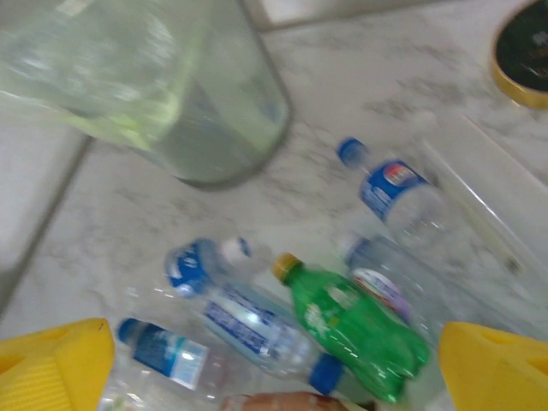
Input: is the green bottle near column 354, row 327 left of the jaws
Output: No.
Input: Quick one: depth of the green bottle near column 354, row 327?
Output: 278 millimeters.
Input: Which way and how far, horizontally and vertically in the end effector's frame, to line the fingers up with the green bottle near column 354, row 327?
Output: Right by 65 millimeters, then down by 134 millimeters.
